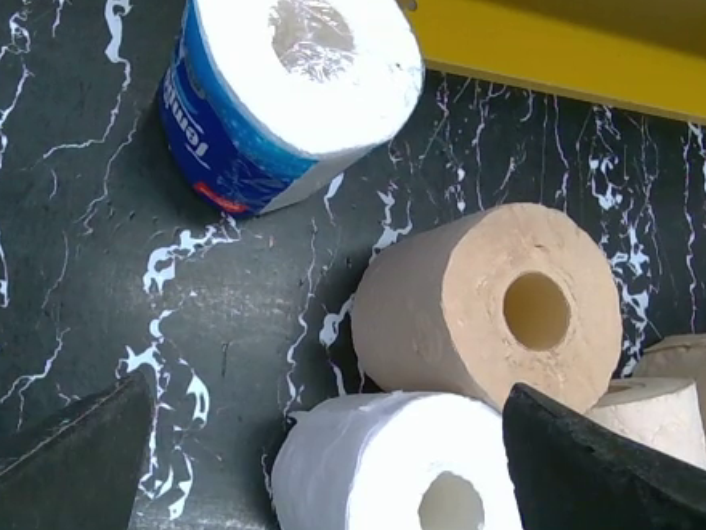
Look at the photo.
Which is at less depth: the white roll at pixel 406,509 or the spot at 56,8? Format: JSON
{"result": "white roll at pixel 406,509"}

How far away does the blue-wrapped roll at pixel 286,60 sit from the point where this was shot in cm? Format: JSON
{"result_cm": 27.6}

Compute the depth of the spot at 138,209 in camera coordinates. Use cm. Format: JSON
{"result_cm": 34.7}

Next, the distance between the spot at 138,209 and the white roll at pixel 406,509. Use cm. Format: JSON
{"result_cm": 21.3}

What's the camera depth reading for the spot at 199,354 in cm? Format: JSON
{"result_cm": 34.7}

Would you say the spot at 315,490 or the spot at 413,132 is farther from the camera? Format: JSON
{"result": "spot at 413,132"}

From the camera, how far is the spot at 73,259 in cm? Format: JSON
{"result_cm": 32.8}

